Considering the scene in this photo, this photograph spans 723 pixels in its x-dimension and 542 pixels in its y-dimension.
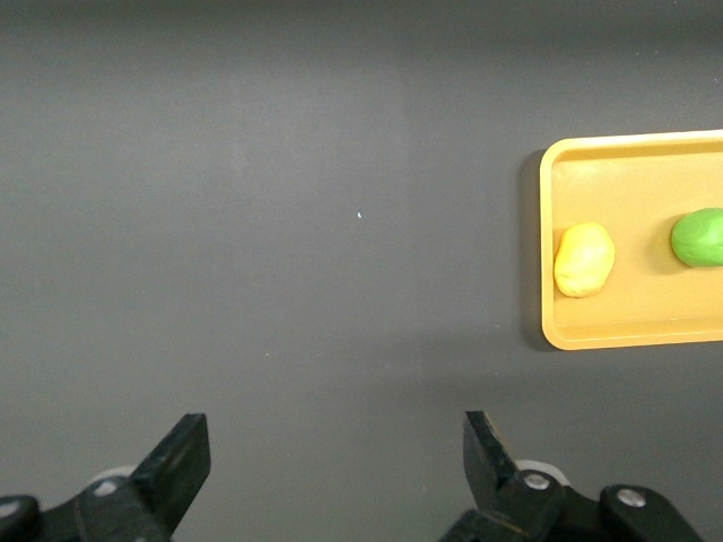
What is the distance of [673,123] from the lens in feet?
1.801

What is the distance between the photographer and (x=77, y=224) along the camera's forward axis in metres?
0.559

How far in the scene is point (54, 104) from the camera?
54.3 cm

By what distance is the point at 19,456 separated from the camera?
594 millimetres

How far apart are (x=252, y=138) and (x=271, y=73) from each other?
0.082 meters

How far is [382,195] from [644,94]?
353mm

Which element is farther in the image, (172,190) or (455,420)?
(455,420)

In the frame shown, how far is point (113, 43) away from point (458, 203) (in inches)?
18.58

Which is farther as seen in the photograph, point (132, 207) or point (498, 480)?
point (132, 207)

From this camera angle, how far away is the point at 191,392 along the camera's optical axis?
0.585 metres

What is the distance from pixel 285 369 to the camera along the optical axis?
1.910 ft

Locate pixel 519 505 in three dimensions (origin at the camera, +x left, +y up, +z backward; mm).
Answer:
(-34, -51, -96)

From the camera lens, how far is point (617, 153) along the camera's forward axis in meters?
0.541

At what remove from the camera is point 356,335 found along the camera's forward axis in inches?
22.74

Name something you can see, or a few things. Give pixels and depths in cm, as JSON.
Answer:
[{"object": "tray", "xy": [633, 164], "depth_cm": 55.2}]

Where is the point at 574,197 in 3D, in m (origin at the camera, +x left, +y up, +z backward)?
(-0.267, 0.101, -0.556)

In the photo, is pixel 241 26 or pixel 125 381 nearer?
pixel 241 26

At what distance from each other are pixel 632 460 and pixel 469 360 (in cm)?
27.0
